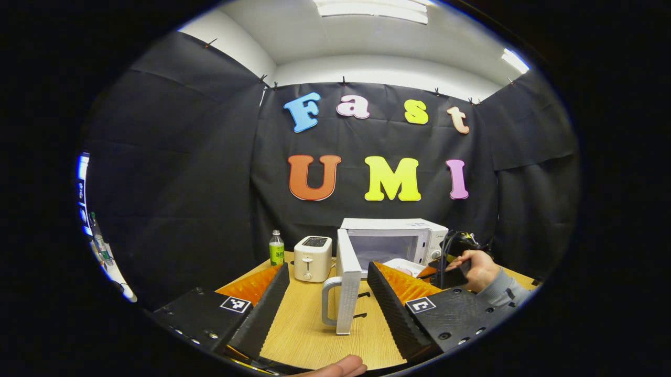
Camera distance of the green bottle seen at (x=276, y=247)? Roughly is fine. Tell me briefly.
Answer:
Around 22 in.
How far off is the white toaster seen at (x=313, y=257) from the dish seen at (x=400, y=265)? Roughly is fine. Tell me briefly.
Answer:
About 12 in.
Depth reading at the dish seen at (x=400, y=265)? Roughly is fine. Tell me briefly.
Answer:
It's 20 in away.
